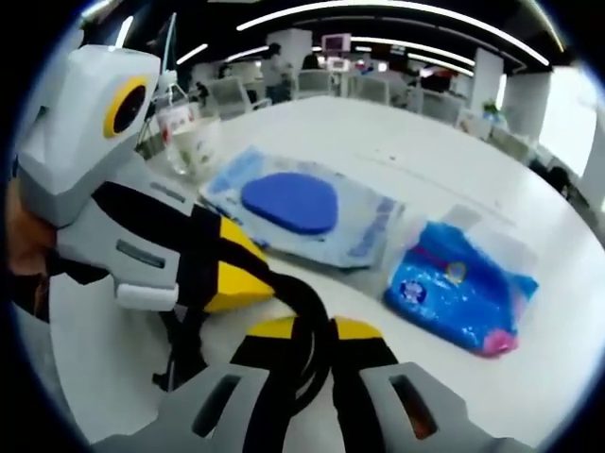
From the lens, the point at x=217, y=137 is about 23 centimetres away.
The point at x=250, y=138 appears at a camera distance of 37 centimetres.
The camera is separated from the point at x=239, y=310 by 13 centimetres.
